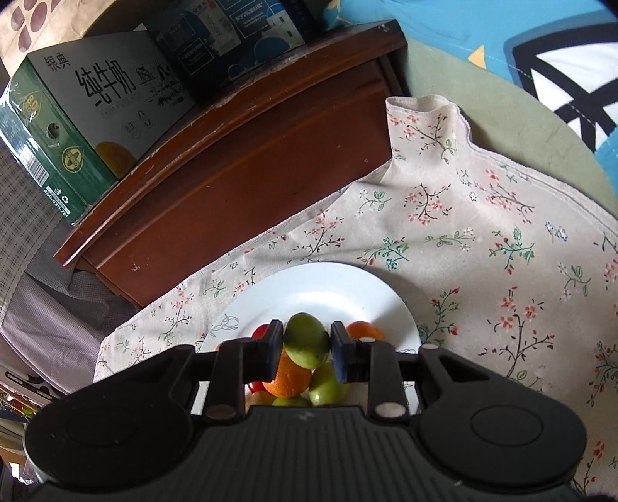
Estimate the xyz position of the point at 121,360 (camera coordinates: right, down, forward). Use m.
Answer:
(-0.274, 0.150, 0.345)

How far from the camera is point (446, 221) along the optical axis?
23.7 centimetres

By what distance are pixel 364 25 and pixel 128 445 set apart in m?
0.351

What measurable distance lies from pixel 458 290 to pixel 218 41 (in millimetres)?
479

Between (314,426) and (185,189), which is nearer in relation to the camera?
(314,426)

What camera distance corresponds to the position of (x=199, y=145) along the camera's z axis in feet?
0.780

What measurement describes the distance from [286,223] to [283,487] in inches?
11.98

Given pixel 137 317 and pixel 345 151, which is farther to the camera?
pixel 137 317

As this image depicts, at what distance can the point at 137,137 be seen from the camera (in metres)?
0.282

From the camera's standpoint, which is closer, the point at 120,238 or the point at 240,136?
the point at 240,136

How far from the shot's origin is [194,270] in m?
0.356

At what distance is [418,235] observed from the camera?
0.243 metres

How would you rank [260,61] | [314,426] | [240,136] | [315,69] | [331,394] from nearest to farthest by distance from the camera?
[314,426], [331,394], [315,69], [240,136], [260,61]

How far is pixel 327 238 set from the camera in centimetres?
29.6

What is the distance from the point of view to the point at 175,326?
32.6 centimetres

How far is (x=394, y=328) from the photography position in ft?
0.622

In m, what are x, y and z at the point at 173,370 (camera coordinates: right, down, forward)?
(-0.038, 0.032, 0.072)

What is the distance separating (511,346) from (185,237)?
0.338 meters

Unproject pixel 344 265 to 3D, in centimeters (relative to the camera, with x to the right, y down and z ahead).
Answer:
(3.3, 0.5, 24.3)

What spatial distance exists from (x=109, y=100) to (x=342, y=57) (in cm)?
26.6

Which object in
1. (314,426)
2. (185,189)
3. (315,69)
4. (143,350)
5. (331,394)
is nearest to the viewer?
(314,426)

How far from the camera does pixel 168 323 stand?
337mm
